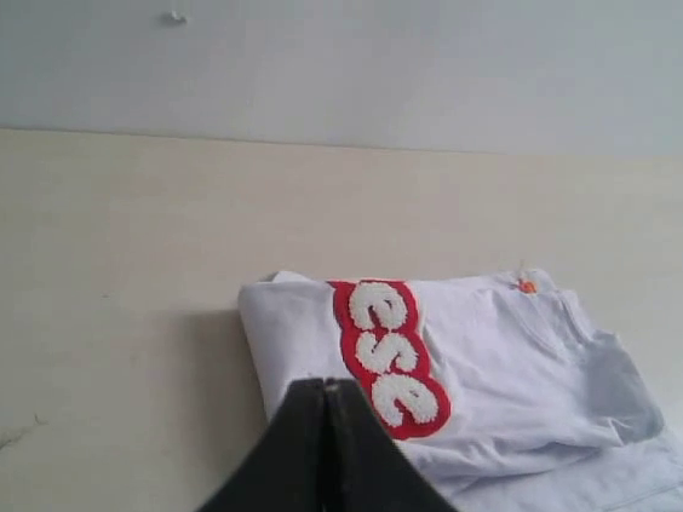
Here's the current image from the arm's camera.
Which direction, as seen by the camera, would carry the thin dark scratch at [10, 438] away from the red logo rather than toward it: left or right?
Left.
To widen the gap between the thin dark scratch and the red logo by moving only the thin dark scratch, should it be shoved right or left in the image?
Left.
